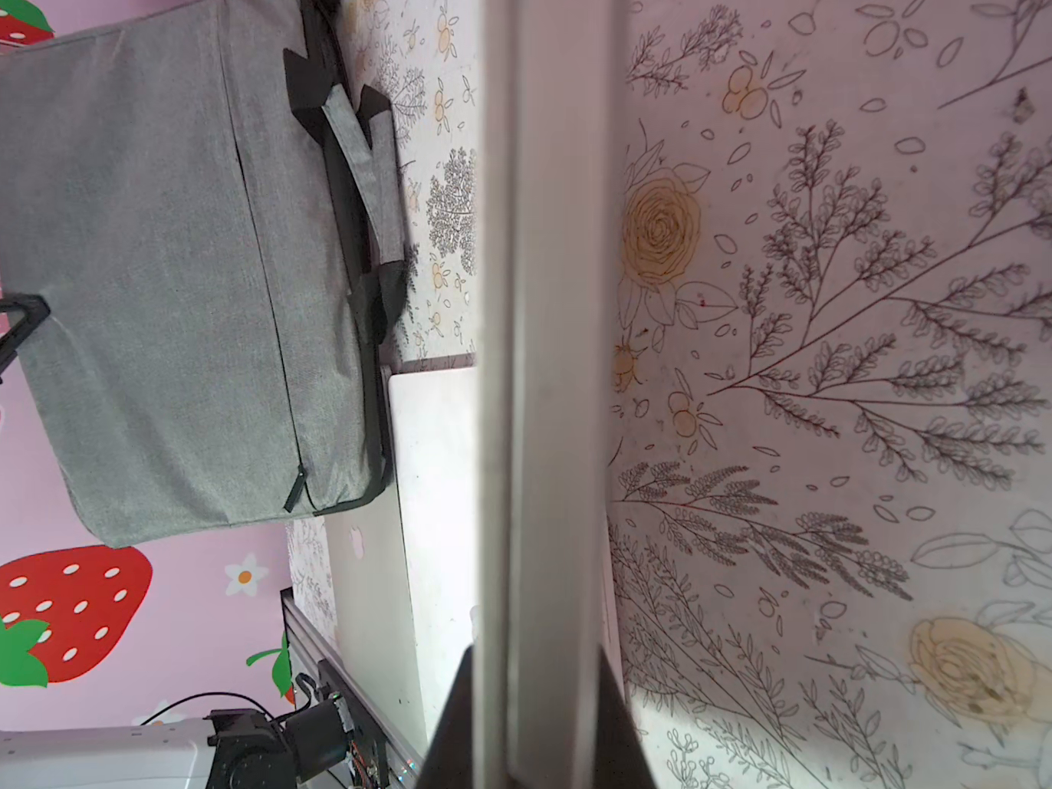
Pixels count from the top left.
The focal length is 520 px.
width (the grey bag at pixel [194, 182]) = 0.305 m
the grey bag at pixel [194, 182] z-depth = 0.360 m
